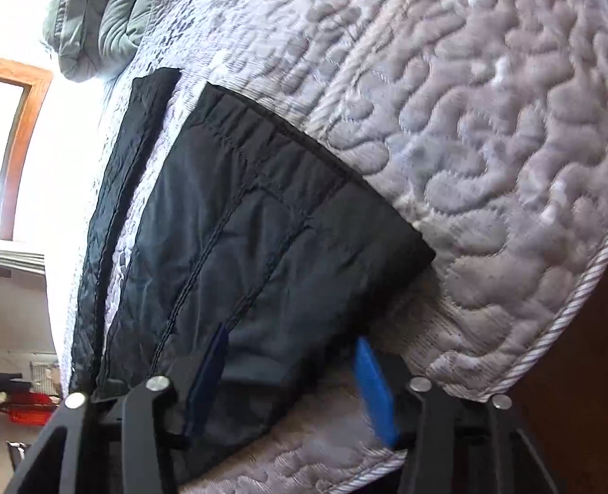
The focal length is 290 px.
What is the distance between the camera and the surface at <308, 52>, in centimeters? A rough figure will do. roughly 17 cm
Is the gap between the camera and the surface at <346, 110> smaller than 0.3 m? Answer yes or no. yes
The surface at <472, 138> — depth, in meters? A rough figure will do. roughly 0.11 m
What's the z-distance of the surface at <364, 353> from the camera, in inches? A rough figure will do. roughly 4 in
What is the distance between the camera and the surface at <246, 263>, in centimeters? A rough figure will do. roughly 17 cm
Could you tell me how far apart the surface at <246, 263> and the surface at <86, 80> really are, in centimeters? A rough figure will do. roughly 97 cm
